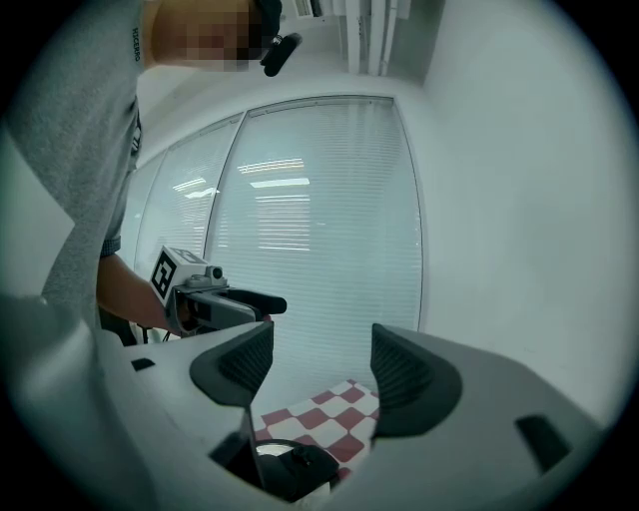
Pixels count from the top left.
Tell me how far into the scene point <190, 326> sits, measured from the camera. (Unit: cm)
From the lens, point <190, 326> is about 14.7 centimeters away.
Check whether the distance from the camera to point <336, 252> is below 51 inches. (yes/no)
Yes.
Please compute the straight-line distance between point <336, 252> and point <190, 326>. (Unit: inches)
The distance of point <336, 252> from point <190, 326> is about 21.1 inches.
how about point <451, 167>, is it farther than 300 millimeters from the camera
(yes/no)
Yes.
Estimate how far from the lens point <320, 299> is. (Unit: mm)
Point <320, 299> sits 603 millimeters from the camera.
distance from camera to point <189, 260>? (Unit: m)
In this image, the depth of point <189, 260> is roughly 0.180 meters.
